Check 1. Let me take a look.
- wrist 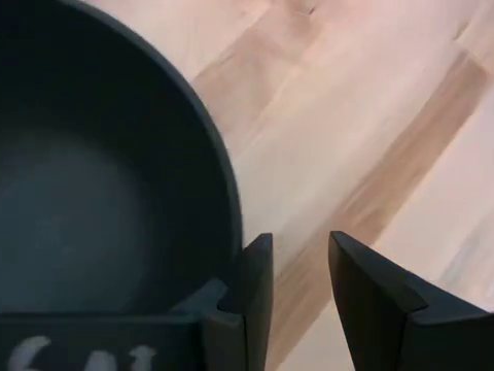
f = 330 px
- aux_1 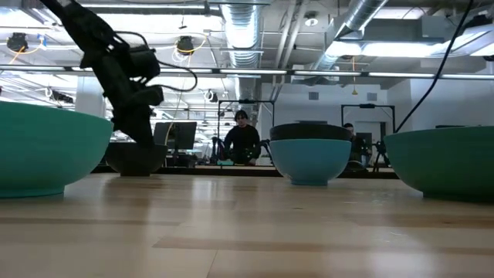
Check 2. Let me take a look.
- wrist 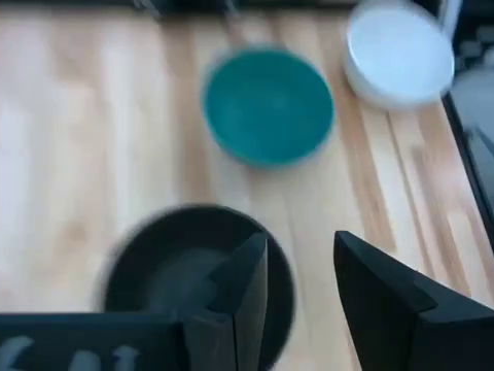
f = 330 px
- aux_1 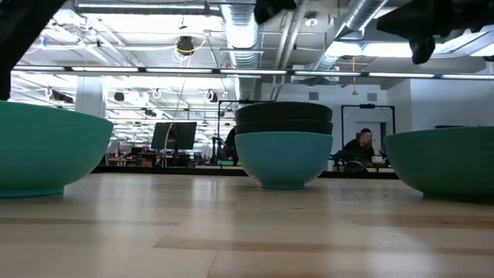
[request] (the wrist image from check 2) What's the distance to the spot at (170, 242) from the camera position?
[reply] 31.6 cm
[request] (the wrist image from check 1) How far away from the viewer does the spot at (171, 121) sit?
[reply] 14.5 cm
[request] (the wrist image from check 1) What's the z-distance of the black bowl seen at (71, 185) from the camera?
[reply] 16.2 cm
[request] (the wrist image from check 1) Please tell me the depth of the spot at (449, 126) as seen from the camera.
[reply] 19.8 cm
